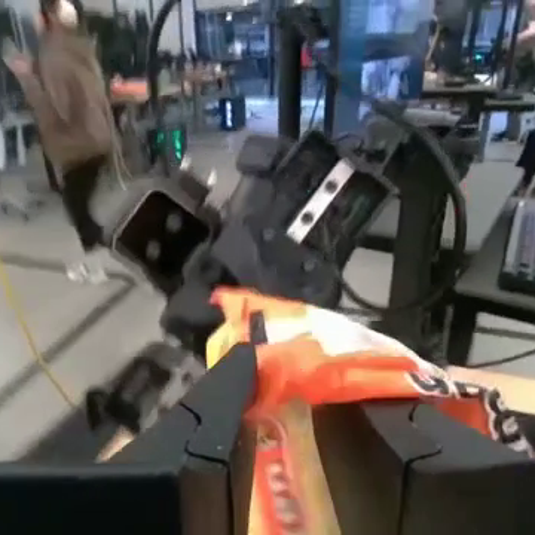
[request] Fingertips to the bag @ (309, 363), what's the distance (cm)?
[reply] 2.0 cm
